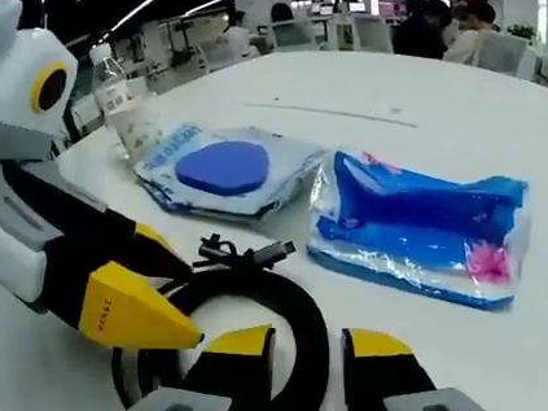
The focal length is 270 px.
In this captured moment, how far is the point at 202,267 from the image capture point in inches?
6.88

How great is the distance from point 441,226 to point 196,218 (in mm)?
181

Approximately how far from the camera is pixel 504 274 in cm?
11.0

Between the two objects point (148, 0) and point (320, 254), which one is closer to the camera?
point (320, 254)

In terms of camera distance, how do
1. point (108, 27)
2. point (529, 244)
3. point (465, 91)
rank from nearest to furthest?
point (529, 244) < point (465, 91) < point (108, 27)

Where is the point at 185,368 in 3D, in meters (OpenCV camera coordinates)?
(-0.048, 0.084, 0.119)

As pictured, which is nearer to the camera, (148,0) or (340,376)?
(340,376)

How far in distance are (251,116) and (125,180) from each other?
203 mm

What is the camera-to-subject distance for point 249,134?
0.297 m

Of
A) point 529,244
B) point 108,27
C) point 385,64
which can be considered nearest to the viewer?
point 529,244

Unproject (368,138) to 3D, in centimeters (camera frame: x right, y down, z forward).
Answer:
(10.1, -7.3, 27.6)

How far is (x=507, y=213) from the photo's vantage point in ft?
0.382

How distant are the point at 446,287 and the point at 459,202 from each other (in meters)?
0.050

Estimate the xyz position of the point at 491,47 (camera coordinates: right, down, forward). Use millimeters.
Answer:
(1314, -1011, 1074)

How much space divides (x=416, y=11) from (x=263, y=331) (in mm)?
2191

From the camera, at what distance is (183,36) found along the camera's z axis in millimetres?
4319

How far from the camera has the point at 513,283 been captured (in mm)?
103

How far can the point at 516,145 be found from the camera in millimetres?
218

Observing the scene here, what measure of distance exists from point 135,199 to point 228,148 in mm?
115

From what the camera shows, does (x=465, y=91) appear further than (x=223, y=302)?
Yes

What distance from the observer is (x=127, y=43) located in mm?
3939

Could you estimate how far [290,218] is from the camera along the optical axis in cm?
19.7

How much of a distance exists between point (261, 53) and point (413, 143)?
3261 millimetres
